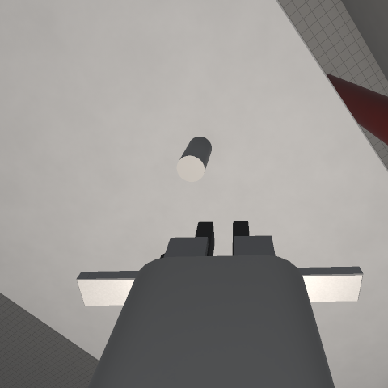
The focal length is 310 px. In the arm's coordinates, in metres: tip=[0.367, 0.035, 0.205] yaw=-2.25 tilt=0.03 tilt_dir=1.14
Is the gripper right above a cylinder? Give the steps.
Cylinder: pixel (195, 159)
Spot straight below the gripper: (237, 120)
Gap right in the picture ~ -0.051 m
Gap up in the picture ~ -0.027 m
Picture right, in the arm's axes = (cos(yaw), sin(yaw)) = (cos(-2.25), sin(-2.25)) = (-0.628, -0.778)
Picture up, in the arm's axes = (-sin(yaw), cos(yaw)) = (0.778, -0.628)
Move = gap right * picture right + gap up * picture up = -0.051 * (-0.628, -0.778) + (-0.027) * (0.778, -0.628) = (0.011, 0.057) m
New position = tip + move = (0.367, 0.035) + (0.011, 0.057) = (0.378, 0.092) m
Distance to move = sqrt(0.011**2 + 0.057**2) = 0.058 m
Lined up (within 0.02 m)? 0.058 >= 0.02, so no
